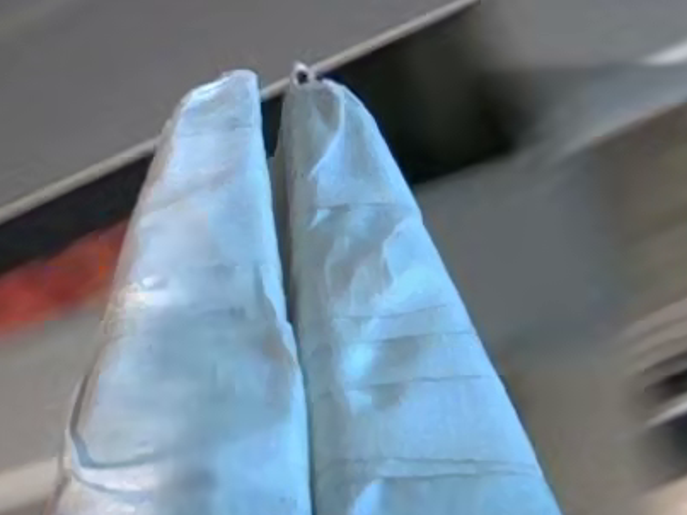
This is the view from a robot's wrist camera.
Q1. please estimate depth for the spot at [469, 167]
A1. 19.2 centimetres

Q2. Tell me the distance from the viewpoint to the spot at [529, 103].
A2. 18.6 centimetres

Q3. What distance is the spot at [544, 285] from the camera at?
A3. 17.2 centimetres

